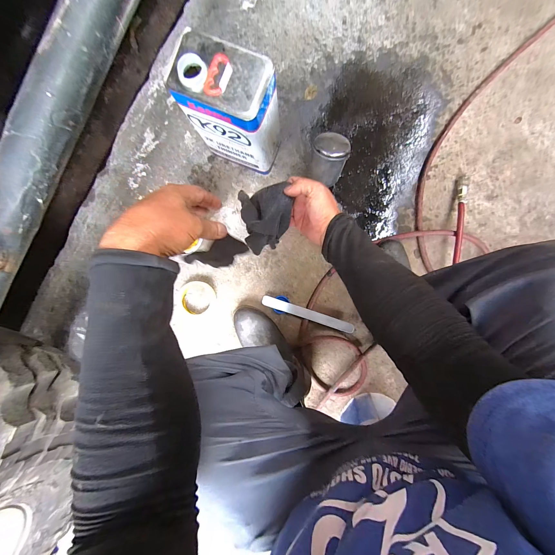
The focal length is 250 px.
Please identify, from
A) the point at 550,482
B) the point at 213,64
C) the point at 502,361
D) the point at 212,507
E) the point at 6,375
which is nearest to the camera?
the point at 550,482

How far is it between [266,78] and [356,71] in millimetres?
334

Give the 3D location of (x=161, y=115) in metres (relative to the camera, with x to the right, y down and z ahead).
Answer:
(-0.299, -0.416, 0.656)

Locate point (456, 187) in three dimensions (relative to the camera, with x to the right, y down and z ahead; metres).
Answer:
(0.419, -0.211, 0.595)

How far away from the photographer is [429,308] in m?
0.271

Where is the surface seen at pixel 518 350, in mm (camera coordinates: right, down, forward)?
(219, 66, 231)

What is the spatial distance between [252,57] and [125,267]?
0.404 metres

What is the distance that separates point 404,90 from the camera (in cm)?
59.4

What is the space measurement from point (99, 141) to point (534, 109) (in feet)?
3.682

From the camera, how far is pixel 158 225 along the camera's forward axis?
22.4 cm

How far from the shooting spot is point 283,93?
628mm

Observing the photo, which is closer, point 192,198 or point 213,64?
point 192,198

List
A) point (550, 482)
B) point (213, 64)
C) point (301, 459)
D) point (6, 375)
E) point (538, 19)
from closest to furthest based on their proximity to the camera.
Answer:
point (550, 482) < point (301, 459) < point (6, 375) < point (213, 64) < point (538, 19)

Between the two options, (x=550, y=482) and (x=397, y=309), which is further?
(x=397, y=309)

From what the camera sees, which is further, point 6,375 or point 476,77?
point 476,77

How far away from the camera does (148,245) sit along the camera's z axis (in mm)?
217

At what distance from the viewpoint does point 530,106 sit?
56.6cm

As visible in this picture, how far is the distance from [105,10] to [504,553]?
1.606 ft

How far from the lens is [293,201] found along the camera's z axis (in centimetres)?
43.0

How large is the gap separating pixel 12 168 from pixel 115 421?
25.4cm

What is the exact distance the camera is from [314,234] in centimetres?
40.7

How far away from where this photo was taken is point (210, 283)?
673 mm

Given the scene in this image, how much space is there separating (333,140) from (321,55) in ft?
0.877
